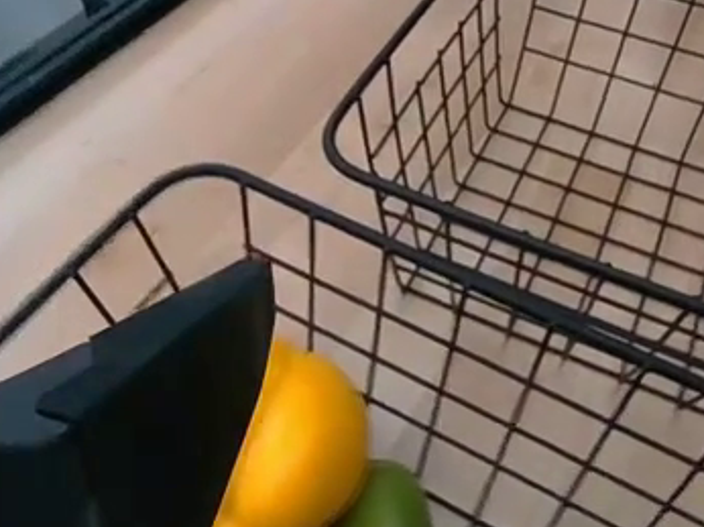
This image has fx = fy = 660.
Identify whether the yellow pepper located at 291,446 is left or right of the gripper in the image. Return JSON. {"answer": "left"}
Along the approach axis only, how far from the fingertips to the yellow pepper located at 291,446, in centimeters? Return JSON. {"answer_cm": 8.0}
